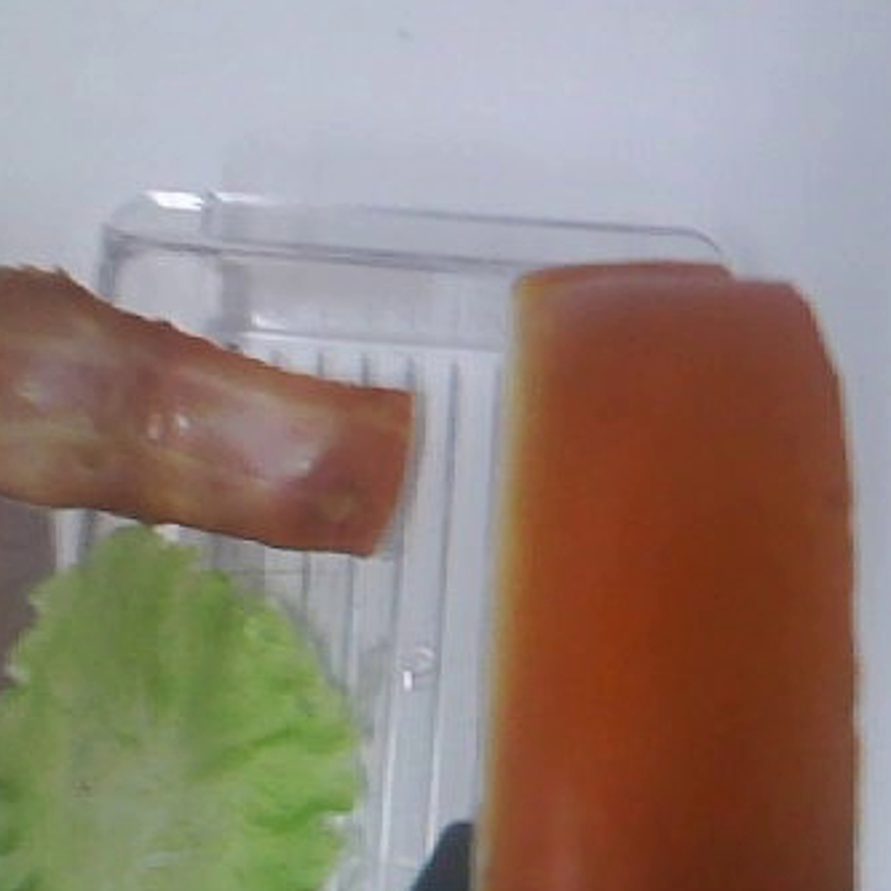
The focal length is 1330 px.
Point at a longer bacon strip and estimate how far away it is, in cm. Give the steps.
Position in the image: (100, 408)
Opposite edges: (163, 520), (195, 338)
Size in the image = √((195 - 163)² + (520 - 338)²) = 185 px
Actual size ≈ 4.1 cm
Depth = focal length · actual size / size in the image = 1330 · 4.1 / 185 = 29.5 cm
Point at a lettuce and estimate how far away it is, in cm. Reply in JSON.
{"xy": [167, 771], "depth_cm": 30.0}
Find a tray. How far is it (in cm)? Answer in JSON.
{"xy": [375, 295], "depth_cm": 32.4}
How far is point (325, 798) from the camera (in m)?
0.311
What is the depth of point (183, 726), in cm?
30.3
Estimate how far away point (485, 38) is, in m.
0.331
